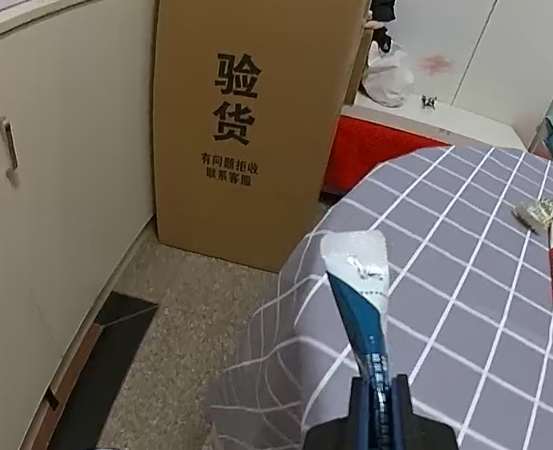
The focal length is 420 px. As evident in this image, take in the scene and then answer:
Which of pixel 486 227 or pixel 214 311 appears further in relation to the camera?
pixel 214 311

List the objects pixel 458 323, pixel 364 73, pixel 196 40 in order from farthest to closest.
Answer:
pixel 364 73 → pixel 196 40 → pixel 458 323

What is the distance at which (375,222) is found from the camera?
0.27 metres

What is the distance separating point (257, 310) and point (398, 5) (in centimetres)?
138.5

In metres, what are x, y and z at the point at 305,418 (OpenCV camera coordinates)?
(0.010, 0.081, 0.163)

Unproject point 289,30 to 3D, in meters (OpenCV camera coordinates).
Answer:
(0.007, -0.406, 0.807)

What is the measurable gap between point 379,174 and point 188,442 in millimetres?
739

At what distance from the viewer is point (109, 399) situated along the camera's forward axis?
2.802ft

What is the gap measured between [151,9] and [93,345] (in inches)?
31.50

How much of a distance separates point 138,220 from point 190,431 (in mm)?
591

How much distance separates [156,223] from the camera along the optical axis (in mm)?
1288

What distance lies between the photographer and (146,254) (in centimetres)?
121.8

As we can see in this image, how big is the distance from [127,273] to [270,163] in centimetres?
52.1

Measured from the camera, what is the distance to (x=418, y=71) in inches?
56.80

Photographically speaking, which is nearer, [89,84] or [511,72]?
[89,84]

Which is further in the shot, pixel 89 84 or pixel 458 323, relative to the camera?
pixel 89 84

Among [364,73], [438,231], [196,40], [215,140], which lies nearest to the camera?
[438,231]

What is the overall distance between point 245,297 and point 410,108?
82.6 centimetres

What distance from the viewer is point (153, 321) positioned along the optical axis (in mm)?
1038

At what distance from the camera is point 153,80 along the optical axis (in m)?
0.98

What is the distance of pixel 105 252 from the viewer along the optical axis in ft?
3.23

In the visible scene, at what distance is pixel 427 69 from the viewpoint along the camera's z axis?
4.686 ft

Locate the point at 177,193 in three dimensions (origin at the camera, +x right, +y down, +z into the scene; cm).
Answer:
(-27.4, -8.9, 113.1)
